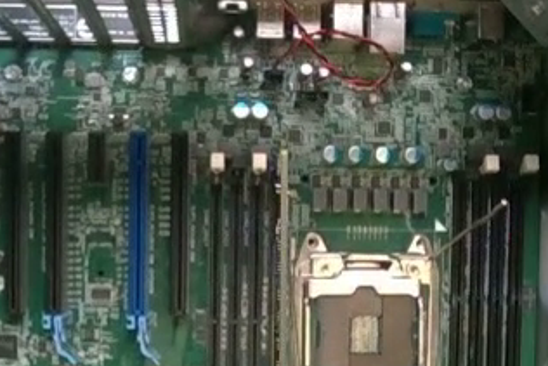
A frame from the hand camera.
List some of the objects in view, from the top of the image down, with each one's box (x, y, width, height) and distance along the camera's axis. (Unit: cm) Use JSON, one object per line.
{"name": "black RAM slot", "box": [170, 132, 21, 187], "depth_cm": 34.5}
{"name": "blue expansion slot", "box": [127, 132, 33, 232], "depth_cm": 34.4}
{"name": "black RAM slot", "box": [42, 132, 24, 182], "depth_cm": 34.3}
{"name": "black RAM slot", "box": [2, 132, 24, 191], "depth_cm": 34.2}

